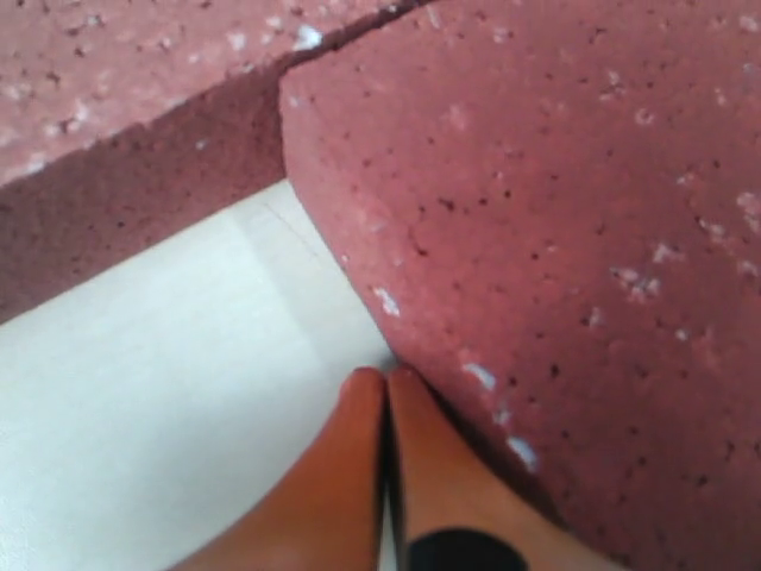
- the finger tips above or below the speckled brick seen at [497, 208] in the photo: below
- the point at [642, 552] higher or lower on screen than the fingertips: lower
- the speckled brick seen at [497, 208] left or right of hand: right
